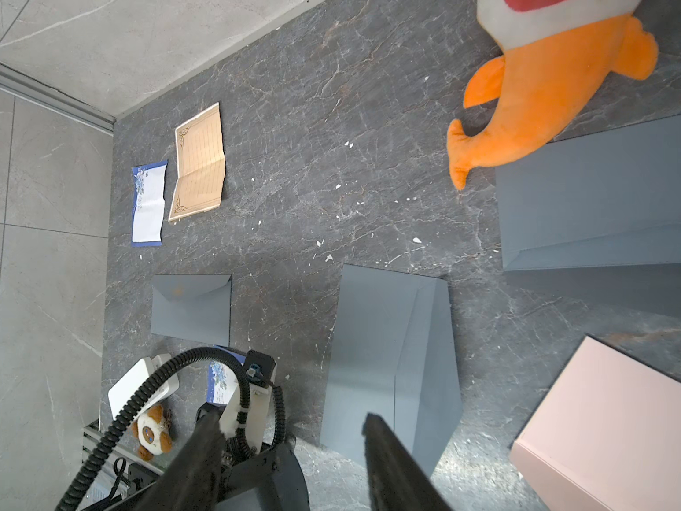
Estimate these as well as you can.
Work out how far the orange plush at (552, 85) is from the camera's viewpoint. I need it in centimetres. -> 27.1 cm
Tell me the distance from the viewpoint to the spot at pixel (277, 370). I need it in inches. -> 16.4 in
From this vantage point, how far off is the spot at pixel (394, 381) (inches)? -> 13.9 in
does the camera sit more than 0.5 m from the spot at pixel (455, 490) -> no
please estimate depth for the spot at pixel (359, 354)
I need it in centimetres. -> 37.1 cm
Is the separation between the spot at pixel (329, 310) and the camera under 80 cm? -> yes
